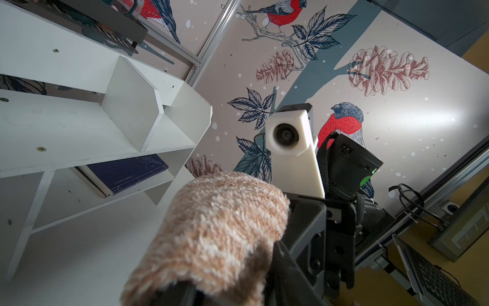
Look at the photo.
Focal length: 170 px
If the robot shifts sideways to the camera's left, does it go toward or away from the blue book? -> toward
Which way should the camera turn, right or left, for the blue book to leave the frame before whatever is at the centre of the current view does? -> right
